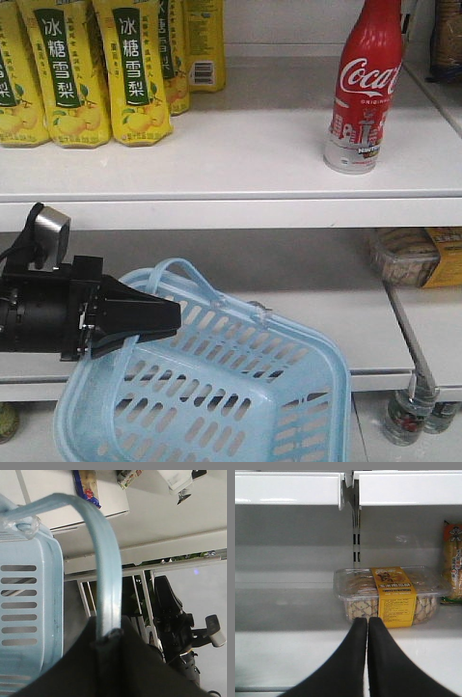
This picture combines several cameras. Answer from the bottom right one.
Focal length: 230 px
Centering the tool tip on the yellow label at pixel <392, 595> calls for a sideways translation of 4.8 cm to the right.
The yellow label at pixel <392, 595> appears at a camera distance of 44.2 cm.
